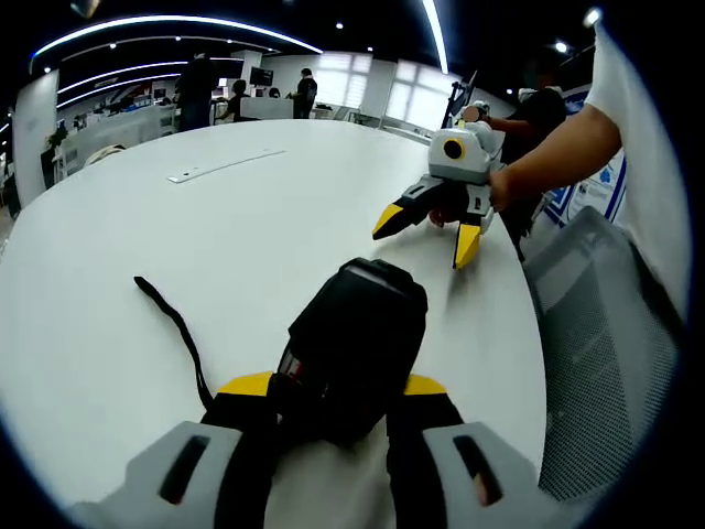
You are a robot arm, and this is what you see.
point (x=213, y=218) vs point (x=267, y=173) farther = point (x=267, y=173)
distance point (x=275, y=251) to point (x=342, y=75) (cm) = 670.8
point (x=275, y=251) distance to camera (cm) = 21.4
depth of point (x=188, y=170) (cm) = 33.9
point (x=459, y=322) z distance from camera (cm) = 19.4
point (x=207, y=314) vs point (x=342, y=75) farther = point (x=342, y=75)
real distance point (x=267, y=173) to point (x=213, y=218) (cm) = 17.7
